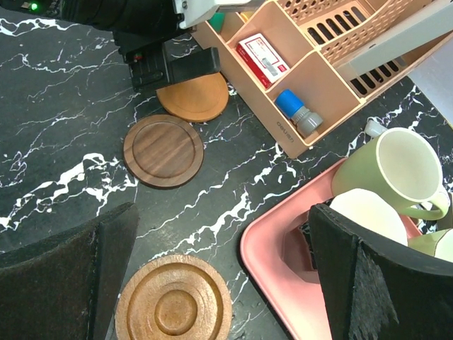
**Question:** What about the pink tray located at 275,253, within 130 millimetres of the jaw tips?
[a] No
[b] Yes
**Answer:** [a]

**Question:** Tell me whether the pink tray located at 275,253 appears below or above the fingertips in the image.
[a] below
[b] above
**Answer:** [a]

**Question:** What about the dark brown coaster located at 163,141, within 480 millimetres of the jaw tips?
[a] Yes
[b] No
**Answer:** [a]

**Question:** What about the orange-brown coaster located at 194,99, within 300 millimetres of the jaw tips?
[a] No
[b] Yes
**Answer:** [b]

